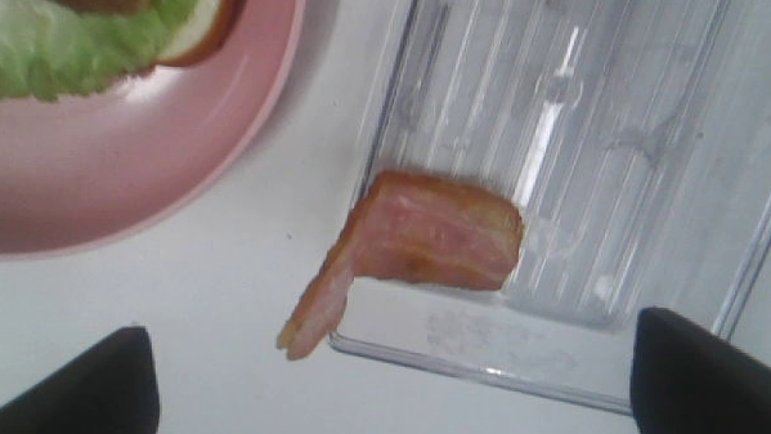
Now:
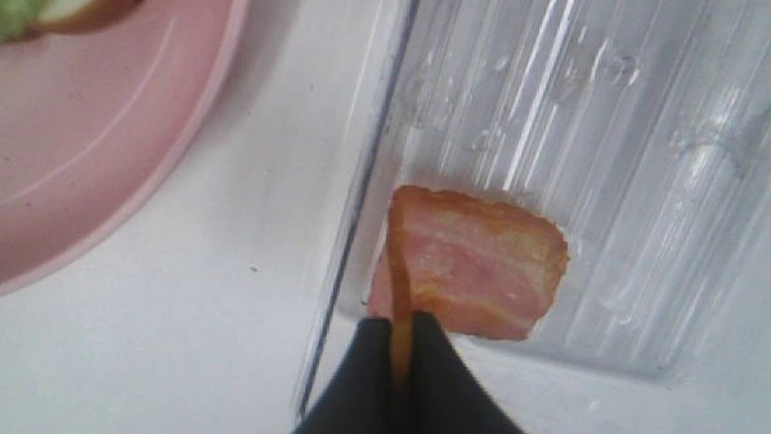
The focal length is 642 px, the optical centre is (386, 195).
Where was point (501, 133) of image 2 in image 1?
[472, 137]
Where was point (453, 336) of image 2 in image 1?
[441, 289]
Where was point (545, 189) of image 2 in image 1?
[506, 178]
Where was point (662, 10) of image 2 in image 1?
[583, 49]
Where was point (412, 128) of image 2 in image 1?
[407, 133]
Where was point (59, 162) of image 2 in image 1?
[161, 158]
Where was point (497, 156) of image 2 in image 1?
[470, 154]
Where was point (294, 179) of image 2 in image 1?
[323, 171]
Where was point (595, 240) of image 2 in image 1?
[545, 217]
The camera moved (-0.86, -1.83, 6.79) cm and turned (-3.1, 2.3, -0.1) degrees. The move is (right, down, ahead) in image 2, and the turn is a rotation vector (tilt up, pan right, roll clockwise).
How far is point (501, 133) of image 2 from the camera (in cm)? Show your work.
Same point in image 1: (472, 137)
Lens distortion: small
With the camera's turn undone = (472, 137) rotated by (3.1, -2.3, 0.1) degrees = (446, 102)
Shift in x = 446 - 501 = -55 px
Pixels from centre = 446 - 386 = 60 px
Depth = (focal length * move right - pixels from centre * move ahead) / shift = (642 * (-0.86) - 60 * 6.79) / (-55) = (-552.12 - 407.4) / (-55) = -959.52 / (-55) = 17.4 cm
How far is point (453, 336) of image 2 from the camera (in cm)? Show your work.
Same point in image 1: (441, 289)
Lens distortion: small
With the camera's turn undone = (441, 289) rotated by (3.1, -2.3, 0.1) degrees = (415, 254)
Shift in y = 254 - 336 = -82 px
Pixels from centre = 254 - 195 = 59 px
Depth = (focal length * move down - pixels from centre * move ahead) / shift = (642 * (-1.83) - 59 * 6.79) / (-82) = (-1174.86 - 400.61) / (-82) = -1575.47 / (-82) = 19.2 cm
